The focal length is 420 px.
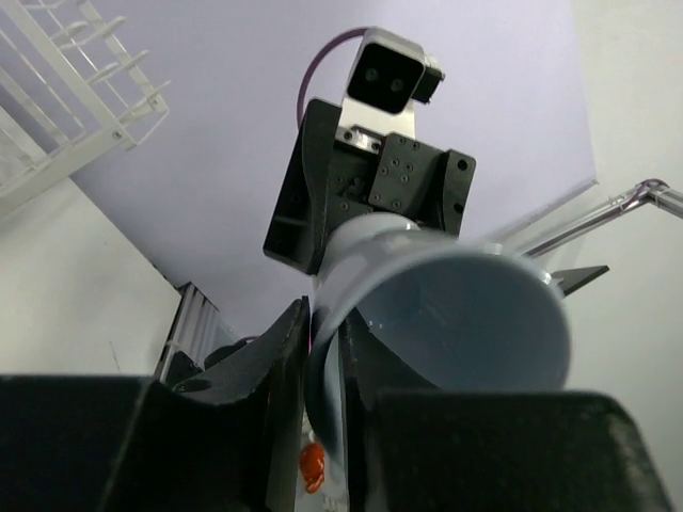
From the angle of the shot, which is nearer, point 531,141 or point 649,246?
point 531,141

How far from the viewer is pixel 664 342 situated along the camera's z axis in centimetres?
125.5

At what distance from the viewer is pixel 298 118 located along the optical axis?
0.705 metres

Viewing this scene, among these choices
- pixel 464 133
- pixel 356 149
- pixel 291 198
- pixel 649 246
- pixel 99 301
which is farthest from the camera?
pixel 649 246

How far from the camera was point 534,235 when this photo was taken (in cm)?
93.6

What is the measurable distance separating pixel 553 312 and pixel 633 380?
4.978 ft

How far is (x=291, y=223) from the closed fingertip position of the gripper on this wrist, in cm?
10.0

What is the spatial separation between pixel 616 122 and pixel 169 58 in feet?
2.861

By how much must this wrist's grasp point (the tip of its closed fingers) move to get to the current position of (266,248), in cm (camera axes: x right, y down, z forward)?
(-3.7, -2.4, 9.5)

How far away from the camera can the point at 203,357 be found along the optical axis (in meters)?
0.757

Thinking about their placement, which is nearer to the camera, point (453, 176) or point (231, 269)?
point (453, 176)

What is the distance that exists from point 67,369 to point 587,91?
99.3 centimetres

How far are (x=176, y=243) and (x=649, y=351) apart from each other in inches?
54.24

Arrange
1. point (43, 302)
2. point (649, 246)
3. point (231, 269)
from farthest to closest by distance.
point (649, 246) → point (231, 269) → point (43, 302)

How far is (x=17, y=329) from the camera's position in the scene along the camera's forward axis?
1.507 feet

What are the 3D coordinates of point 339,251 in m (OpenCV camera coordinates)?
(0.000, -0.003, 0.189)

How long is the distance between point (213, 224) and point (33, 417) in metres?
0.789

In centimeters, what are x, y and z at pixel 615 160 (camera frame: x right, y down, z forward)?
(60.5, -21.6, 90.9)

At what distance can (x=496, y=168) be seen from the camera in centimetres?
83.2

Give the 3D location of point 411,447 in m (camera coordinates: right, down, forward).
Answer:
(0.005, 0.014, 0.031)

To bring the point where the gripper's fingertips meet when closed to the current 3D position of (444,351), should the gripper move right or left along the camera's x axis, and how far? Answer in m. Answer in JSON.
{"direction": "right", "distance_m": 0.051}

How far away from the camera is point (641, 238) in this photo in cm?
104.1

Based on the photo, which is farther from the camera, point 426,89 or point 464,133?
point 464,133

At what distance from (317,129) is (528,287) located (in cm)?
15.6

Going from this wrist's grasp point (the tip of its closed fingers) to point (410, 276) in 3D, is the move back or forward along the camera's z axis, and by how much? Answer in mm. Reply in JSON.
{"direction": "forward", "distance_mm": 41}

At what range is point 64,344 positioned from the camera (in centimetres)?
50.6

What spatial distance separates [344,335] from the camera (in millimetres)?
109
